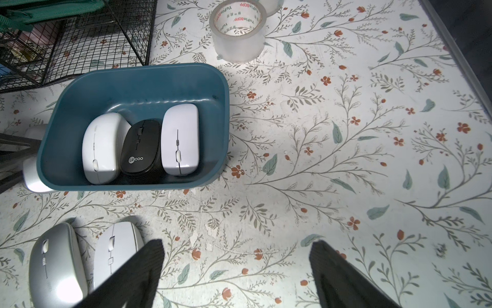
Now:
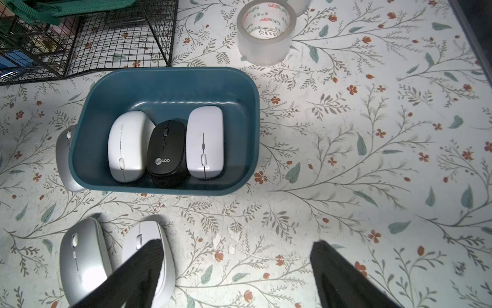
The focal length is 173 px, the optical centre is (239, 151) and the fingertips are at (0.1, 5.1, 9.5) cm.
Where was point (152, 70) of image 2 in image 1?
[126, 69]
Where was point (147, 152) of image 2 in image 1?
[121, 152]
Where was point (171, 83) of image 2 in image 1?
[146, 83]
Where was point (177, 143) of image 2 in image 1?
[151, 141]
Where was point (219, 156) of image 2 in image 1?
[195, 152]
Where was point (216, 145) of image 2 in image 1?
[191, 141]
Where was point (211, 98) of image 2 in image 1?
[187, 97]
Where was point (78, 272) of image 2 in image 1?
[47, 279]
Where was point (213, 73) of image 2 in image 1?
[186, 69]
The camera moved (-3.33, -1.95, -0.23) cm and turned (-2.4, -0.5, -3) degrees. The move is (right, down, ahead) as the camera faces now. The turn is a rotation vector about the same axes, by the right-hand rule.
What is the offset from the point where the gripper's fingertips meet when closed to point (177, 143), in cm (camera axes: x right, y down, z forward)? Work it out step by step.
Match in image 1: (151, 141)
Lens distortion: small
Without the rotation = (151, 141) rotated by (2.4, 0.5, 3) degrees = (153, 129)
Disparity in x = 153 - 177 = -24 px
Pixels from centre = 153 - 239 = -86 px
Depth = (focal length · move right - pixels from centre · move ahead) / disparity = (173 · (-3.33) - (-86) · (-0.23)) / (-24) = (-576.09 - 19.78) / (-24) = -595.87 / (-24) = 24.8 cm
Right of the camera = (x - centre x) · depth / focal length = (177 - 239) · 24.8 / 173 = -8.9 cm
Down from the camera = (y - centre y) · depth / focal length = (143 - 151) · 24.8 / 173 = -1.1 cm
Offset = (right, down, depth) - fingertips = (-8.9, -1.1, 24.8) - (0.1, 5.1, 9.5) = (-9.0, -6.2, 15.3) cm
If I closed now, would that point be between the fingertips? no
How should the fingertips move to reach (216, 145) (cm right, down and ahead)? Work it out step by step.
Match in image 1: (191, 141)
Lens distortion: small
Without the rotation = (191, 141) rotated by (2.4, 0.5, 3) degrees = (193, 131)
Disparity in x = 193 - 216 = -23 px
Pixels from centre = 193 - 239 = -46 px
Depth = (focal length · move right - pixels from centre · move ahead) / disparity = (173 · (-3.33) - (-46) · (-0.23)) / (-23) = (-576.09 - 10.58) / (-23) = -586.67 / (-23) = 25.5 cm
Right of the camera = (x - centre x) · depth / focal length = (216 - 239) · 25.5 / 173 = -3.4 cm
Down from the camera = (y - centre y) · depth / focal length = (145 - 151) · 25.5 / 173 = -0.9 cm
Offset = (right, down, depth) - fingertips = (-3.4, -0.9, 25.5) - (0.1, 5.1, 9.5) = (-3.5, -6.0, 16.0) cm
If I closed now, would that point be between the fingertips? no
